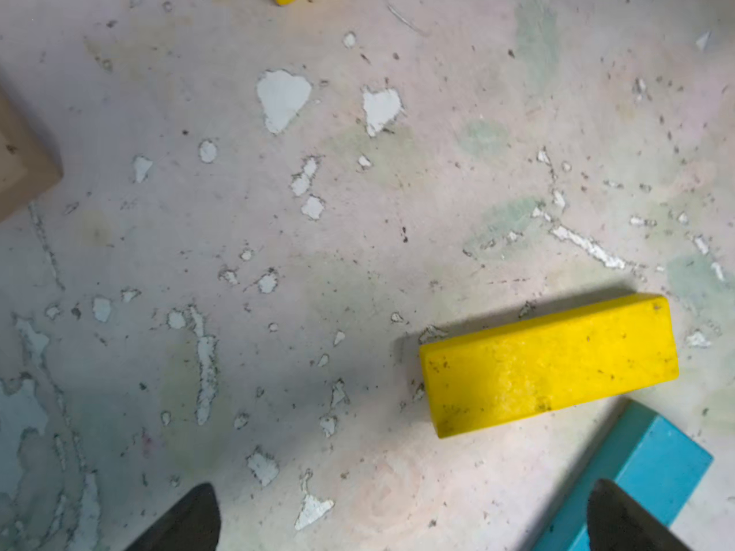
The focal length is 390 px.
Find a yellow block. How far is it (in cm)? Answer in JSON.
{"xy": [516, 370], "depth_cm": 13.3}
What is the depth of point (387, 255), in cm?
14.1
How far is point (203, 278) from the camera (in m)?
0.135
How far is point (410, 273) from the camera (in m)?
0.142
